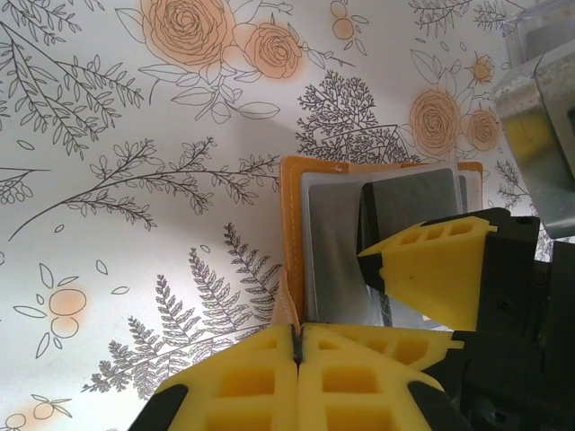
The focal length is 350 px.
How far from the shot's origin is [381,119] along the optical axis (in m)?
0.195

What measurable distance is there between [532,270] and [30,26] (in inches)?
8.32

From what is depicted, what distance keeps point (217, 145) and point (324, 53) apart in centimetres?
7.5

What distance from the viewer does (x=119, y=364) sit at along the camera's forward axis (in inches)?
5.81

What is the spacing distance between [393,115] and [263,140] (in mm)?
80

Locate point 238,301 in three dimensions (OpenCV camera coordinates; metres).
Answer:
(-0.025, 0.041, 0.167)

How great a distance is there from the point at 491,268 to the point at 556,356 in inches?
2.23

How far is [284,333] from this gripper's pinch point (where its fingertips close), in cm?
1.2

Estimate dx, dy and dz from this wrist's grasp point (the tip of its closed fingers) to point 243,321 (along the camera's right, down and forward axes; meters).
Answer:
(-0.025, 0.017, 0.074)

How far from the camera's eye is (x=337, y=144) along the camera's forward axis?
18.5cm

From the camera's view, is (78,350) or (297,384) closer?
(297,384)

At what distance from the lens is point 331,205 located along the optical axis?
0.170m

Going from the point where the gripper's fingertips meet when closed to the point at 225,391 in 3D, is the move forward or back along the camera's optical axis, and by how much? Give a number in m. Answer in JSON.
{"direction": "back", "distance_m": 0.025}

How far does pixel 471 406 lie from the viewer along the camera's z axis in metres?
0.083

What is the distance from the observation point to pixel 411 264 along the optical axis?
15.8 cm

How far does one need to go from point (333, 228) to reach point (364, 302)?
0.143 ft

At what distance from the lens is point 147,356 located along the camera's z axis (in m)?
0.152

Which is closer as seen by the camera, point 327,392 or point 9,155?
point 327,392

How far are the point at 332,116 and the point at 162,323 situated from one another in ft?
0.429

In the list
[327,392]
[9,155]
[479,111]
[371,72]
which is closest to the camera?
[327,392]

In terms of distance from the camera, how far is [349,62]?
0.612ft

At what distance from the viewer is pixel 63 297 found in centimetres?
13.9

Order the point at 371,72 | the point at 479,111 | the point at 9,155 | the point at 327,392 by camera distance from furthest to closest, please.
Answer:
1. the point at 479,111
2. the point at 371,72
3. the point at 9,155
4. the point at 327,392

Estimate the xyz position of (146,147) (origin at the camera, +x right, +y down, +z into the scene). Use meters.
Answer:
(-0.062, -0.029, 0.149)

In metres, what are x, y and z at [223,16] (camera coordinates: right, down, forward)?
(-0.031, -0.092, 0.160)

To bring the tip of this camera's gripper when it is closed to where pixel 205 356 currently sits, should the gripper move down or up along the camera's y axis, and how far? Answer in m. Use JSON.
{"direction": "down", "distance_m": 0.031}

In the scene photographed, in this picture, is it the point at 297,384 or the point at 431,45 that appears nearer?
the point at 297,384
